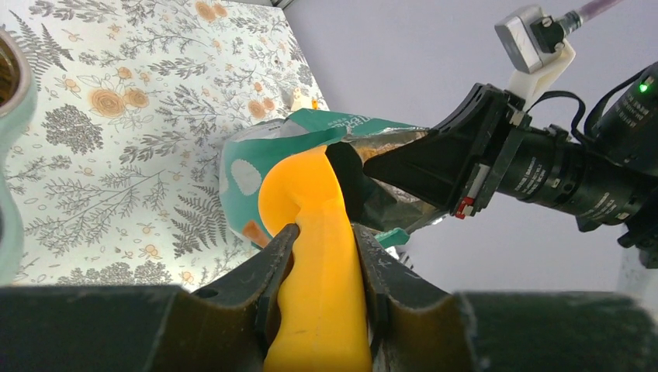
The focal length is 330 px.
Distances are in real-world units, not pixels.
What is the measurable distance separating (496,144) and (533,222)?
601 millimetres

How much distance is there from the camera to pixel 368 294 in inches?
3.38

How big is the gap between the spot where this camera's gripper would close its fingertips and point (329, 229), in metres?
0.02

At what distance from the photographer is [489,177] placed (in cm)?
25.2

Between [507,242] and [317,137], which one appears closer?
[317,137]

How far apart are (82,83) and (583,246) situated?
3.091 ft

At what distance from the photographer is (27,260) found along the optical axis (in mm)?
332

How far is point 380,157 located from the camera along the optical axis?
11.46 inches

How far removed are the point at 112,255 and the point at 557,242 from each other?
0.83m

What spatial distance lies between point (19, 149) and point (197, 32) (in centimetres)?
35.0

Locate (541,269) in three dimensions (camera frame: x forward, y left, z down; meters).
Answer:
(0.767, -0.491, 0.185)

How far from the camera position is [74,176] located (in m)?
0.38

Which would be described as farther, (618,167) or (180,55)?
(180,55)

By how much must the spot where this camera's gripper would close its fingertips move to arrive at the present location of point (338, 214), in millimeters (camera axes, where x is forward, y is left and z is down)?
(-6, -6, -8)

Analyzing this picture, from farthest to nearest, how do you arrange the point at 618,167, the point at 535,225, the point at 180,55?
the point at 535,225
the point at 180,55
the point at 618,167

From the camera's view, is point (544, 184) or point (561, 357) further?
point (544, 184)

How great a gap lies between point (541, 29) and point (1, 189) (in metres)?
0.48

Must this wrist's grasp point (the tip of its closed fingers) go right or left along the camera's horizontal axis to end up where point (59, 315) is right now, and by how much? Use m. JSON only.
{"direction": "left", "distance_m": 0.024}

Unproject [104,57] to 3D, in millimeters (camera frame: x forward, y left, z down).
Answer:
(451, 310, -180)

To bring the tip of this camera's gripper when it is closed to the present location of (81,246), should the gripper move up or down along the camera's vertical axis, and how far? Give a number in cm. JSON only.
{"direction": "down", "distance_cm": 4.5}

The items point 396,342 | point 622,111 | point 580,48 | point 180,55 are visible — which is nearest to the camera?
point 396,342

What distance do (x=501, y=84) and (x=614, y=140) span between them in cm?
50.5

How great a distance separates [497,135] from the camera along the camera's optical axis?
9.89 inches

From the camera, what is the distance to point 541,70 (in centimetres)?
23.3

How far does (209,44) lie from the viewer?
1.983ft

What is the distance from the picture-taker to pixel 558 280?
0.76 meters

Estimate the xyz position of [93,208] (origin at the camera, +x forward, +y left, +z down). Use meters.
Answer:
(0.389, 0.279, 0.022)
